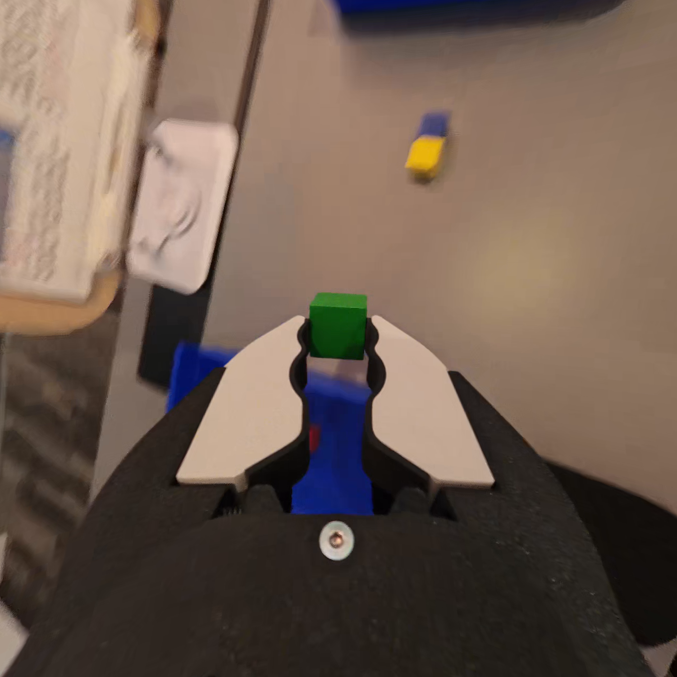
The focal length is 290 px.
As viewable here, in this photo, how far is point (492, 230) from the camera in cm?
28.7

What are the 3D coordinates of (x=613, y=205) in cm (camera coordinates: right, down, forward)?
(24.0, -11.7, 25.2)

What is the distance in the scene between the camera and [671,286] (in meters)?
0.240

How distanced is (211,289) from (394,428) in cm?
40.4

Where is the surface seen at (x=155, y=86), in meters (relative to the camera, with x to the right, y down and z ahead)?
(-0.690, -0.950, 1.090)

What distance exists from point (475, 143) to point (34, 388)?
2.744 meters

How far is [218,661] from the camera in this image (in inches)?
1.49

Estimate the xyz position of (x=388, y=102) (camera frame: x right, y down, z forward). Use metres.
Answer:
(0.055, -0.260, 0.318)

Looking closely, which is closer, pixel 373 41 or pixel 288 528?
pixel 288 528

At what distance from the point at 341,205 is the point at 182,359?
0.815 feet

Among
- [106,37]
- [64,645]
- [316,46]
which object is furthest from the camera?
[316,46]

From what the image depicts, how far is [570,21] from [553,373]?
317 mm

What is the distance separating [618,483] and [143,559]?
0.363m

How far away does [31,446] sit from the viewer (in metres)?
1.957

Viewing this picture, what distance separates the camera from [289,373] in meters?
0.092

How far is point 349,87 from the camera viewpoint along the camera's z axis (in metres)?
0.333

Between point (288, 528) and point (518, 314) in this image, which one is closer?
point (288, 528)

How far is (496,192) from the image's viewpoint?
0.284 metres

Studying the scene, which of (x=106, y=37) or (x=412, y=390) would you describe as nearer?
(x=412, y=390)

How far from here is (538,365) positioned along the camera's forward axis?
0.277 metres

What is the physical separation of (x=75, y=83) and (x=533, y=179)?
0.414 meters

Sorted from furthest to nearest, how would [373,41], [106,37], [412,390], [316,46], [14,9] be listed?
[316,46] > [373,41] > [106,37] > [14,9] > [412,390]

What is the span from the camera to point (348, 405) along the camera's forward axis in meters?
0.344
